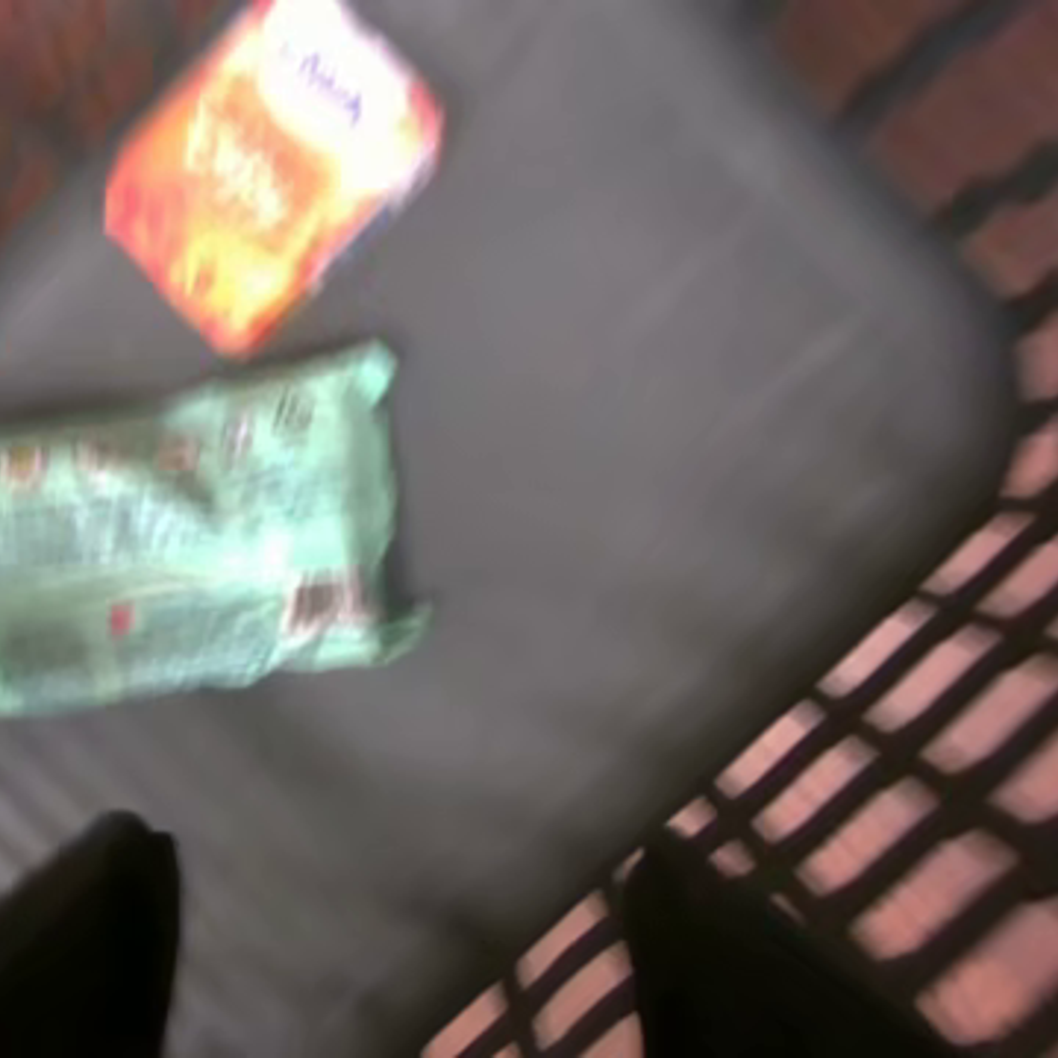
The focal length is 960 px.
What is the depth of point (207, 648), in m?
0.248
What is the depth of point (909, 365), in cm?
25.9
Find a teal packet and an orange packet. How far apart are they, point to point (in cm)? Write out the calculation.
Teal packet: pixel (168, 533), depth ≈ 24.4 cm
Orange packet: pixel (286, 145), depth ≈ 23.2 cm
Offset in the image plane ≈ 10.0 cm
Depth offset = 24.4 - 23.2 = 1.2 cm
Straight-line distance = √(offset in the image plane² + depth offset²) = √(10.0² + 1.2²) = 10.1 cm
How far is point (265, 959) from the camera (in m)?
0.278
